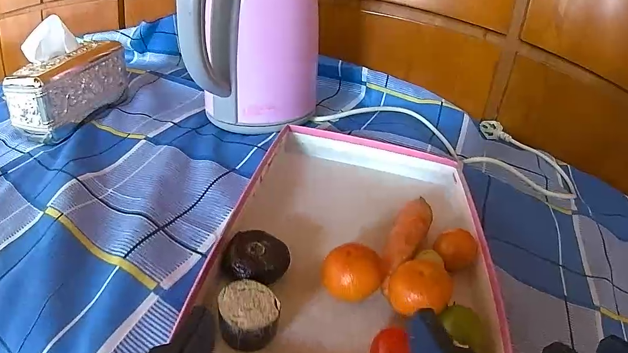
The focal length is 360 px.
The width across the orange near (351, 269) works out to 38 mm.
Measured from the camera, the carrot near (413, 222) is 267 mm away.
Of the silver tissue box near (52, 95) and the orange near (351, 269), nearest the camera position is the orange.
